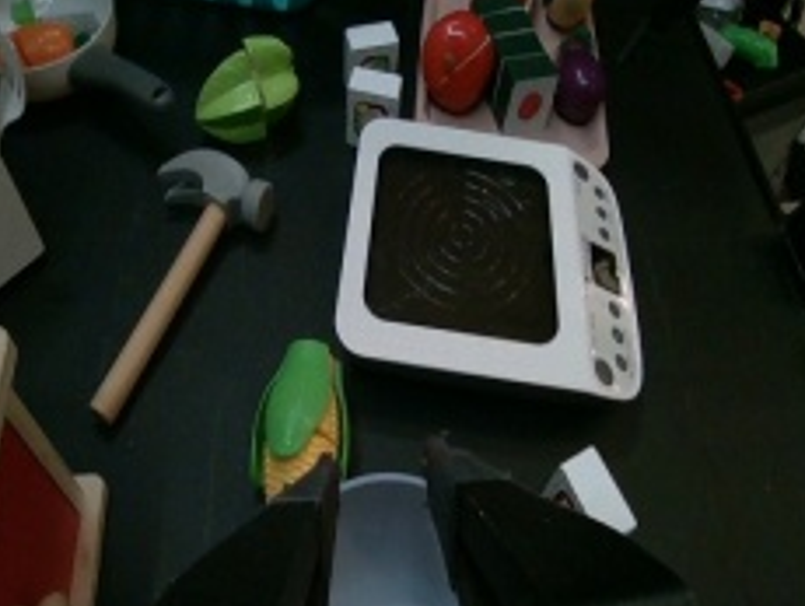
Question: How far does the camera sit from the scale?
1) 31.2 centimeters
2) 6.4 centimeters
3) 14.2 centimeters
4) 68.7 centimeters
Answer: 1) 31.2 centimeters

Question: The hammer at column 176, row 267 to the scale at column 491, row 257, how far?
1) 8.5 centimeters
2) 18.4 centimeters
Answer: 2) 18.4 centimeters

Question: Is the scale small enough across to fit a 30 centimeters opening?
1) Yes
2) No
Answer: 1) Yes

